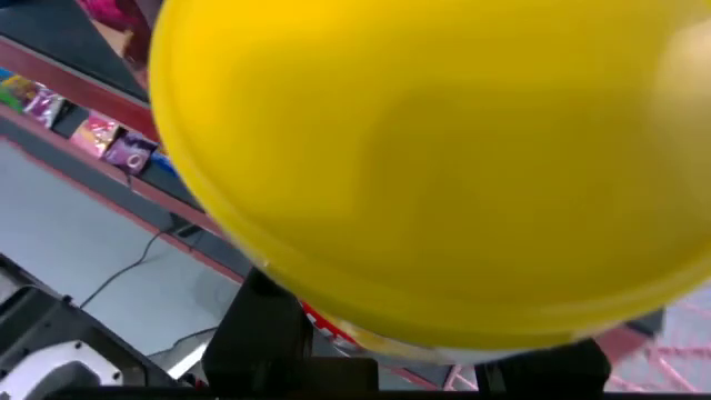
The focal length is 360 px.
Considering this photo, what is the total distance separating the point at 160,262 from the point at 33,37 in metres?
0.963

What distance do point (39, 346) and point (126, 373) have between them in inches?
3.63

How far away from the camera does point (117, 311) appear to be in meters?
1.237

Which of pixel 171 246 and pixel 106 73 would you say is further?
pixel 171 246

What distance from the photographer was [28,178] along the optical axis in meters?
1.398

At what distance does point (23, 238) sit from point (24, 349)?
1247 millimetres

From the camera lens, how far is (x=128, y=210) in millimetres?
1234

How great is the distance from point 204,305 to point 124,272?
0.325 m

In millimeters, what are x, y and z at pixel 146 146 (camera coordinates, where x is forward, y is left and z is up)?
(867, 485, 127)

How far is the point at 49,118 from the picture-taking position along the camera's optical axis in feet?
3.128

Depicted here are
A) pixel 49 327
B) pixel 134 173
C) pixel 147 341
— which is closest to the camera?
pixel 49 327

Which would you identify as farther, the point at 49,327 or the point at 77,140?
the point at 77,140

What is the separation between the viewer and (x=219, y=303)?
3.969 feet

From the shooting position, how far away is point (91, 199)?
1.346 m

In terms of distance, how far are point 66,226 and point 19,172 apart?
0.313 m

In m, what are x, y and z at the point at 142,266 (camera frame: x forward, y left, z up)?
(1.280, 0.727, -0.233)

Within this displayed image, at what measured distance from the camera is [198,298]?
122.3cm

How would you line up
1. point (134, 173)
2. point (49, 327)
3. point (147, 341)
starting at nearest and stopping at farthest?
point (49, 327)
point (134, 173)
point (147, 341)

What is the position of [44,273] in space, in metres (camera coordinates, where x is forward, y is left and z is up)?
(1.276, 1.062, -0.258)

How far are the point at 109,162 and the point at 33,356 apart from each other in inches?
23.11

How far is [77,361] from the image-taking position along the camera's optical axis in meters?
0.403

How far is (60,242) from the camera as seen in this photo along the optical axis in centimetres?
130.8
